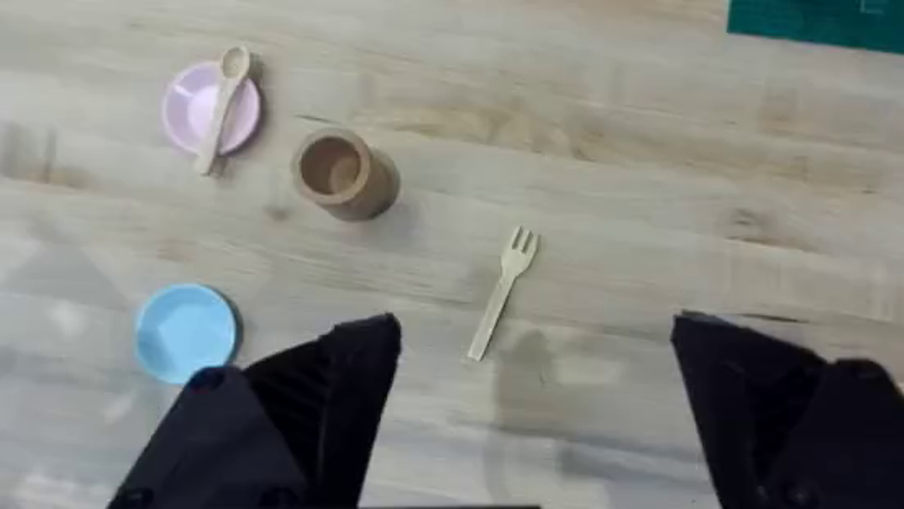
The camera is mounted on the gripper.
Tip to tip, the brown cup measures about 8 centimetres.
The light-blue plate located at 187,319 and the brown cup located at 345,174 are 17 centimetres apart.
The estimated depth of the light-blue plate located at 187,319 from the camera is 48 centimetres.
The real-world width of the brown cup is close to 5 centimetres.
